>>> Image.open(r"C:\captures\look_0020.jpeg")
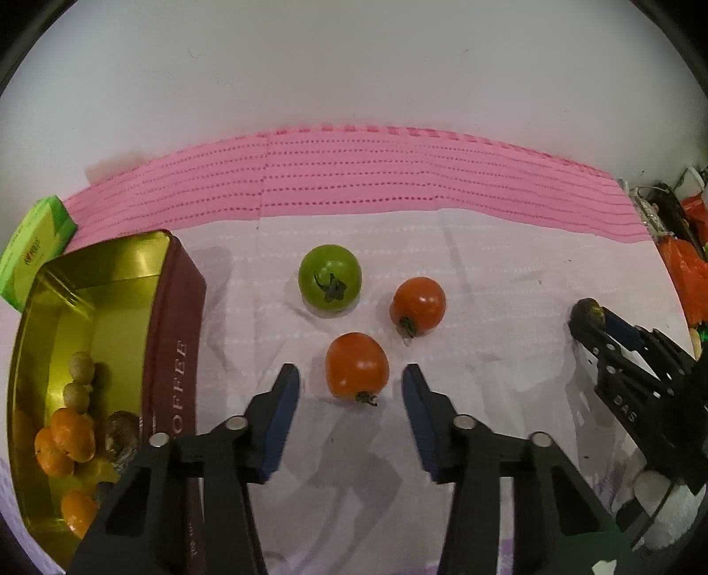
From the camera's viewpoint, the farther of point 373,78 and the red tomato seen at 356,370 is point 373,78.
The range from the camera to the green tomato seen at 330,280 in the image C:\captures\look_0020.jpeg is 14.2 cm.
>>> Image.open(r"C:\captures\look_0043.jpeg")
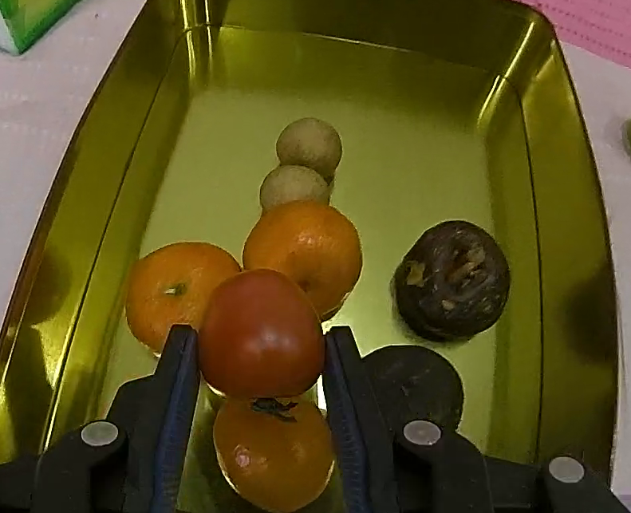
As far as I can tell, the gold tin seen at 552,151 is 19.0 cm from the camera.
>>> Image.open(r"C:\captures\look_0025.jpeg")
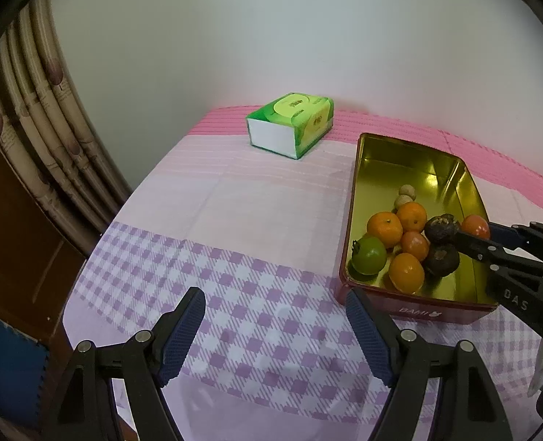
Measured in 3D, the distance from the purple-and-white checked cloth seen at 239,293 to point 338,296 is 9.5 cm.
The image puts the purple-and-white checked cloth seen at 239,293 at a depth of 21.5 cm.
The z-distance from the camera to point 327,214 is 26.7 cm.
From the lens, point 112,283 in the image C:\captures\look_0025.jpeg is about 23.9 cm away.
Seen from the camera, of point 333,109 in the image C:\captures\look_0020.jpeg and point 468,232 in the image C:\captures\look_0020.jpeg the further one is point 333,109 in the image C:\captures\look_0020.jpeg.
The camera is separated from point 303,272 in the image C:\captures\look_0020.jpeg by 14.7 cm.
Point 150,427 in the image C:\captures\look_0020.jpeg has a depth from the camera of 8.4 cm.
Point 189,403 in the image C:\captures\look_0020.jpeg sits 12.5 cm from the camera.
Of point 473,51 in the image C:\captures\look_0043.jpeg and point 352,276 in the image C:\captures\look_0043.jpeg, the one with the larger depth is point 473,51 in the image C:\captures\look_0043.jpeg.
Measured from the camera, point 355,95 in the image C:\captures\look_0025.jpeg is 41.5 cm away.
